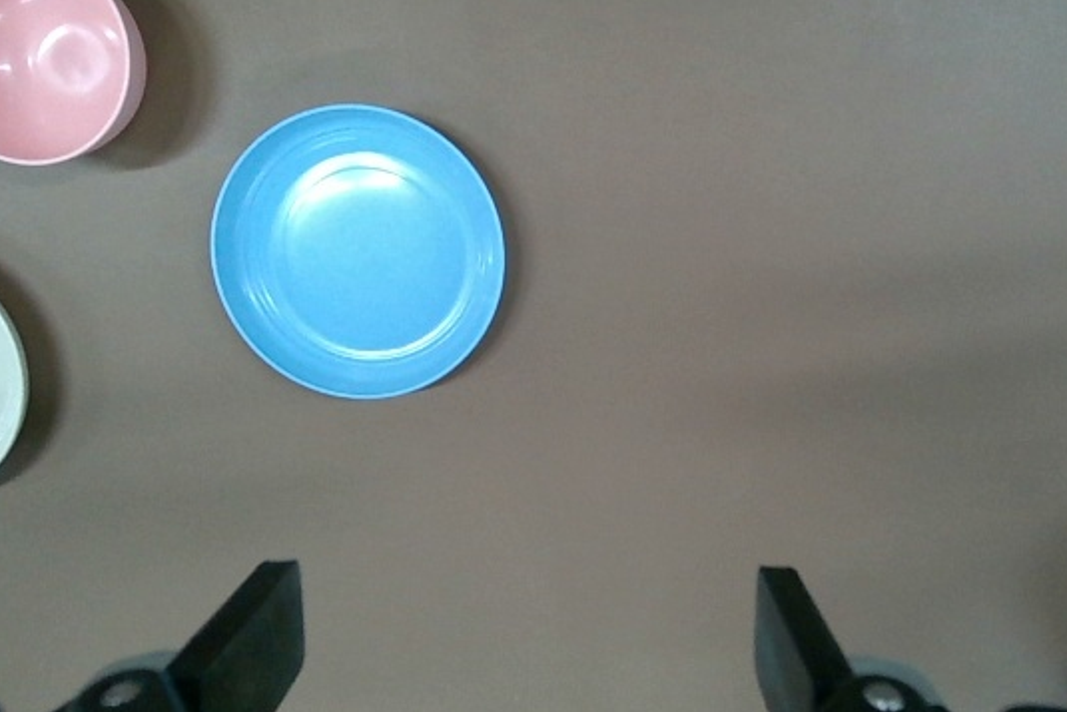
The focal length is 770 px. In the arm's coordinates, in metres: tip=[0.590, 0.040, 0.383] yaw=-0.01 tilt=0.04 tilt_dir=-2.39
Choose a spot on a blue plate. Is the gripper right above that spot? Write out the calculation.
Blue plate: at (357, 256)
Spot straight below the gripper: (583, 310)
Gap right in the image ≈ -0.155 m
Gap up in the image ≈ 0.040 m
Image right, in the arm's axes = (cos(yaw), sin(yaw)) = (cos(-0.01), sin(-0.01)) = (1.000, -0.010)
Image up, in the arm's axes = (-sin(yaw), cos(yaw)) = (0.010, 1.000)
Move = gap right × image right + gap up × image up = -0.155 × (1.000, -0.010) + 0.040 × (0.010, 1.000) = (-0.155, 0.042) m
New position = tip + move = (0.590, 0.040) + (-0.155, 0.042) = (0.435, 0.082) m
Distance to move = √((-0.155)² + 0.042²) = 0.161 m
Lined up (within 0.02 m)? 0.161 ≥ 0.02, so no
